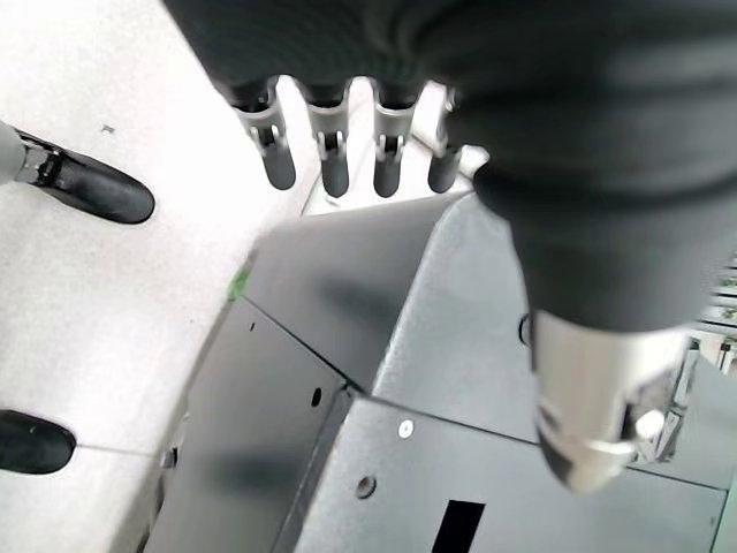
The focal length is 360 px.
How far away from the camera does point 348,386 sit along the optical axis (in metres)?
0.18

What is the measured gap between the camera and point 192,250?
1.704 ft

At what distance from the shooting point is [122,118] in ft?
1.55

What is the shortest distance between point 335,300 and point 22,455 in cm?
48.0

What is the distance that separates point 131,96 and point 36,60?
103 mm

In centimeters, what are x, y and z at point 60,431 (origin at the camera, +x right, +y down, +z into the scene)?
(-40.1, 17.0, 45.7)

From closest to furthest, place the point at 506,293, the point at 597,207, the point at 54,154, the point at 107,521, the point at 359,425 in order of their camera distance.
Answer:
the point at 597,207 → the point at 359,425 → the point at 506,293 → the point at 54,154 → the point at 107,521

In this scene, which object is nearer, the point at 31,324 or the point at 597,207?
the point at 597,207

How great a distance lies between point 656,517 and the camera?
342 mm

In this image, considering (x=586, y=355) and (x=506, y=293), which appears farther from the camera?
(x=506, y=293)

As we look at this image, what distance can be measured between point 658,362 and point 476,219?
0.451 feet

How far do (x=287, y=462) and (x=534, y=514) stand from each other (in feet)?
0.55

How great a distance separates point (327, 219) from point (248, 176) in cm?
28.8

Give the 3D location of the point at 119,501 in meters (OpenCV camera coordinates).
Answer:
(-0.354, 0.281, 0.497)

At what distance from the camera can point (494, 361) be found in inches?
8.02

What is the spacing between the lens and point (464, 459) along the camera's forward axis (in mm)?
202

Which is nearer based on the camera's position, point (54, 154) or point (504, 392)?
point (504, 392)

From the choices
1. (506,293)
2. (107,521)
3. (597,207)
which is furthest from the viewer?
(107,521)

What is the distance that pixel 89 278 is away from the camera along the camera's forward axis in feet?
1.54

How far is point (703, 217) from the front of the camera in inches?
1.95

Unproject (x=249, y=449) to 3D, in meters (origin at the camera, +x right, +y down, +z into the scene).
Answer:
(-0.085, 0.102, 0.242)

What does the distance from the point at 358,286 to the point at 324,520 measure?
0.12m

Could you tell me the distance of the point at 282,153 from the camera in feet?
0.49
